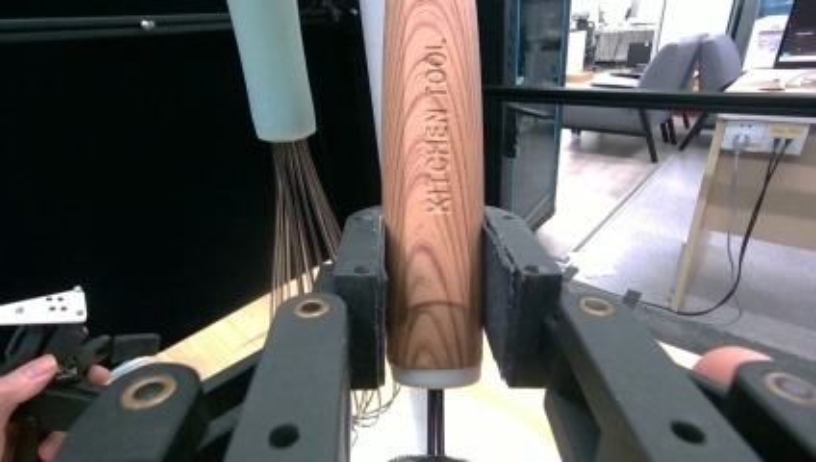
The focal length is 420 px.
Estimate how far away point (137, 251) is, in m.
1.073
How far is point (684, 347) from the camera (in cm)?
136.3
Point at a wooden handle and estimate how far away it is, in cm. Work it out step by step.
Location: (432, 81)
Edge pixels: (383, 193), (482, 193)
Apparent size = 482 - 383 = 99 px
Actual size ≈ 2.3 cm
Depth = focal length · actual size / apparent size = 420 · 2.3 / 99 = 9.8 cm
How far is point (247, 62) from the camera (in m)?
0.140
